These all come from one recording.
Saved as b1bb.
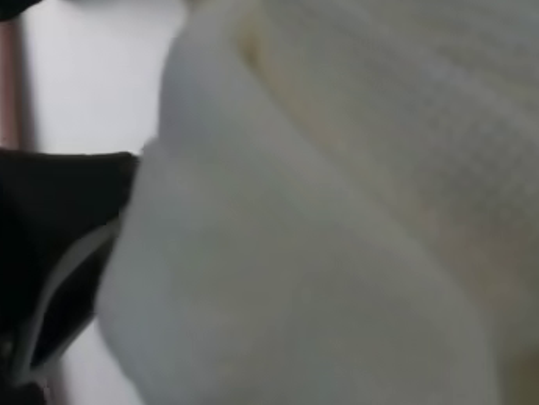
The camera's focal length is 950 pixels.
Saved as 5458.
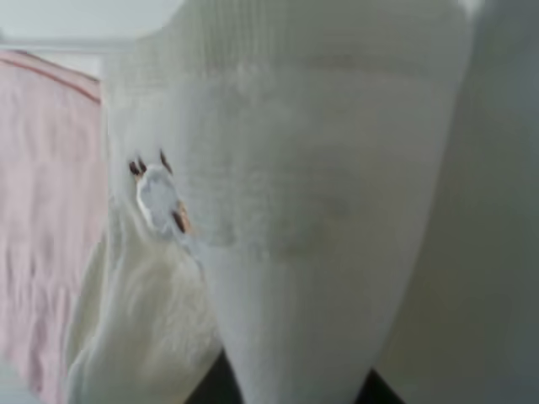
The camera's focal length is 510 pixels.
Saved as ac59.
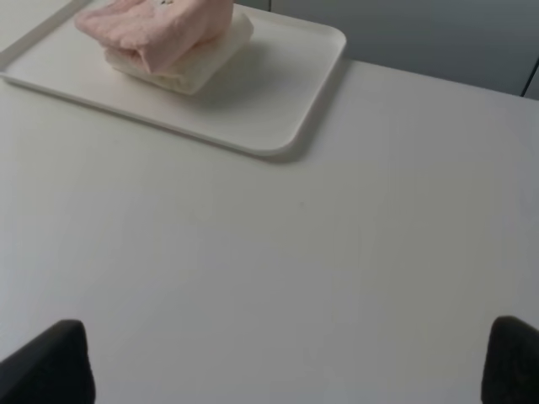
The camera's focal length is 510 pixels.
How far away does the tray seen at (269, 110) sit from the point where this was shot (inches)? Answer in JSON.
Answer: {"estimate_in": 23.2}
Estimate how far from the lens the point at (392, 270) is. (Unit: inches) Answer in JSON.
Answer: {"estimate_in": 17.3}
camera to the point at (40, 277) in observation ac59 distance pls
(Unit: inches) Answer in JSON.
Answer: {"estimate_in": 16.6}
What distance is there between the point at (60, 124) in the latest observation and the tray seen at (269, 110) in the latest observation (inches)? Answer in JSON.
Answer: {"estimate_in": 8.9}
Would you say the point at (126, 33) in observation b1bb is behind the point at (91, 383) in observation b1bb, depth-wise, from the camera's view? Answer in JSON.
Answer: {"estimate": false}
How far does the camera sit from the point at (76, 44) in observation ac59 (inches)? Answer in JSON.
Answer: {"estimate_in": 25.5}
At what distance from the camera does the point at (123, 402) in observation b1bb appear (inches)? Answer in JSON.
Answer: {"estimate_in": 11.8}
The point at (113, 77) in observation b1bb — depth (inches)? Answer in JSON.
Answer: {"estimate_in": 10.1}
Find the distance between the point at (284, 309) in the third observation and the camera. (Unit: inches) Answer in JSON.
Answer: {"estimate_in": 16.2}
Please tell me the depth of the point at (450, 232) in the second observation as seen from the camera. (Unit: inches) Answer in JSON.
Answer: {"estimate_in": 6.3}
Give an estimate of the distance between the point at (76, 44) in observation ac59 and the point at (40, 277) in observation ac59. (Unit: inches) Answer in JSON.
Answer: {"estimate_in": 13.7}
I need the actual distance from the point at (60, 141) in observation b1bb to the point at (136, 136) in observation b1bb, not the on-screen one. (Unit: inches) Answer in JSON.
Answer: {"estimate_in": 1.5}
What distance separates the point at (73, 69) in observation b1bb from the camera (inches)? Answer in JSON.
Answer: {"estimate_in": 10.6}
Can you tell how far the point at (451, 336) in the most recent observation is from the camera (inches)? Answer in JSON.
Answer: {"estimate_in": 15.9}
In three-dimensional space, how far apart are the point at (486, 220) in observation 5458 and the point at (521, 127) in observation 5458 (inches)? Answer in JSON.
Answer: {"estimate_in": 1.1}
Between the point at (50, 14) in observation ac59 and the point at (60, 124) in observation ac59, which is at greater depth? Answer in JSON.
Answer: {"estimate": "point at (50, 14) in observation ac59"}
